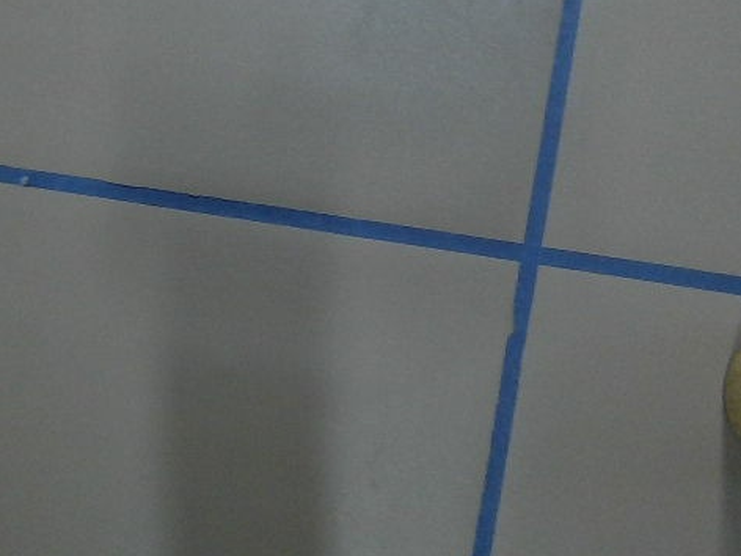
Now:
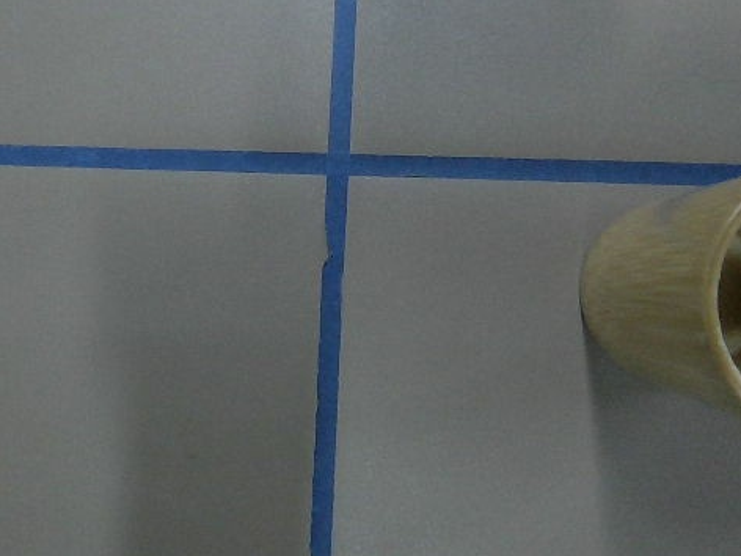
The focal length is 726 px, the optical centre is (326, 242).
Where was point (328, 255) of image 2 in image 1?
[514, 330]
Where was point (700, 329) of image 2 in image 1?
out of view
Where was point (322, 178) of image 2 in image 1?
[516, 264]
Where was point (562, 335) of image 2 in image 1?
[706, 422]
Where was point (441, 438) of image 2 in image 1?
[593, 497]
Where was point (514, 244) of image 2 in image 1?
[674, 340]
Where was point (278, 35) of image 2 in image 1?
[491, 136]
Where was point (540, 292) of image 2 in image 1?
[691, 384]
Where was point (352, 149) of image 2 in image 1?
[544, 243]
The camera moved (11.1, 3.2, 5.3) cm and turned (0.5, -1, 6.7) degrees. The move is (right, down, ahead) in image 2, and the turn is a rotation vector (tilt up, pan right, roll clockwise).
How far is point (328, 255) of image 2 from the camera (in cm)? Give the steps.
Match in image 1: (514, 330)
Lens distortion: small
Corrected for the turn = (514, 330) rotated by (-0.5, 1, -6.7) degrees = (537, 313)
Shift in x = 537 - 328 = 209 px
Pixels from centre = 537 - 326 = 211 px
Depth = (focal length × move right - pixels from centre × move ahead) / shift = (726 × 11.1 - 211 × 5.3) / 209 = (8058.6 - 1118.3) / 209 = 6940.3 / 209 = 33.2 cm
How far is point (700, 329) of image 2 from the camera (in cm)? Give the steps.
Match in image 1: out of view, so can't triangulate
Depth by eye ≈ 20.9 cm
